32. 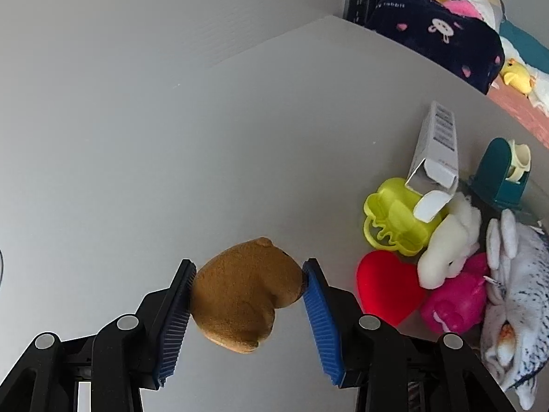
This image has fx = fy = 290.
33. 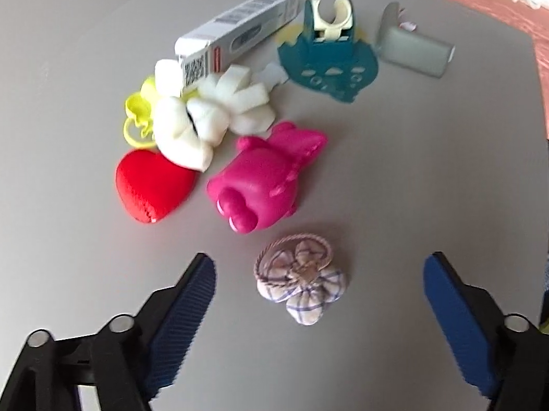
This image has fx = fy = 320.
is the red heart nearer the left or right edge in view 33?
left
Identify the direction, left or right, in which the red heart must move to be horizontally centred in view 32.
left
